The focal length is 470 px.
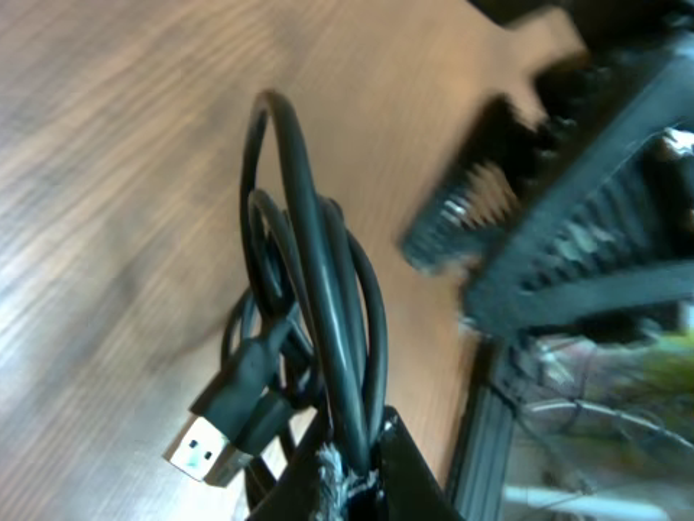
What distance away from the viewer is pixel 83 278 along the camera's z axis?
0.231 meters

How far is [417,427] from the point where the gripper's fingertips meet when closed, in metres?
0.296

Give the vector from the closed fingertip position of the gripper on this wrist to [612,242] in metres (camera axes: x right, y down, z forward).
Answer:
(0.067, -0.039, 0.026)

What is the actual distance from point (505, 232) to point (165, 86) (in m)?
0.236

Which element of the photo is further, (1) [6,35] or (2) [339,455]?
(1) [6,35]

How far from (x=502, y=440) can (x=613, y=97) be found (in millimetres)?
366

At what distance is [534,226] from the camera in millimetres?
117

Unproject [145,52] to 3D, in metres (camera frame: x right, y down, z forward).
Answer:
(-0.116, -0.120, 0.274)

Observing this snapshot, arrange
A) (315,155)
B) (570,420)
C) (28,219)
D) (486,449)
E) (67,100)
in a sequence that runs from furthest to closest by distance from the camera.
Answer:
(570,420)
(486,449)
(315,155)
(67,100)
(28,219)

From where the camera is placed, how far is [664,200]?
0.388ft

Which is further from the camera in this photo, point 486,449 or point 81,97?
point 486,449

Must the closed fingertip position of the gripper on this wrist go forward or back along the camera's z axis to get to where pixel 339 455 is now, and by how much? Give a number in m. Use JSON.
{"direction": "back", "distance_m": 0.022}

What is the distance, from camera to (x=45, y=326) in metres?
0.217

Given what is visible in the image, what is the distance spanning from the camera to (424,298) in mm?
405

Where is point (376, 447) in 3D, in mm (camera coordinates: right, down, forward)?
(5, 30, 74)

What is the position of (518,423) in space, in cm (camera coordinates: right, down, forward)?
(15.9, 15.1, 42.8)

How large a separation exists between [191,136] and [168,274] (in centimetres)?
8.5

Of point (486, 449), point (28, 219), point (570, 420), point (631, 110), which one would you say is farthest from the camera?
point (570, 420)

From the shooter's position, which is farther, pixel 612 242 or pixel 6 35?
pixel 6 35

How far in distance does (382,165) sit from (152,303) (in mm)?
225

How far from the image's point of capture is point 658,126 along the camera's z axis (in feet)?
0.347

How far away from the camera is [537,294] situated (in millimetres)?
123

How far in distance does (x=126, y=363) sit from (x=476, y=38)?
0.538 m

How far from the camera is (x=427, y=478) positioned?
6.4cm

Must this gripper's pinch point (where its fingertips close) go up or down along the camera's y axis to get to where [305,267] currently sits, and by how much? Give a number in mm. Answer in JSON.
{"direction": "up", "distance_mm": 33}

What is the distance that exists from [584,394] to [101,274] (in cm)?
166.1

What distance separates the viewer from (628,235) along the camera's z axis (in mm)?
121
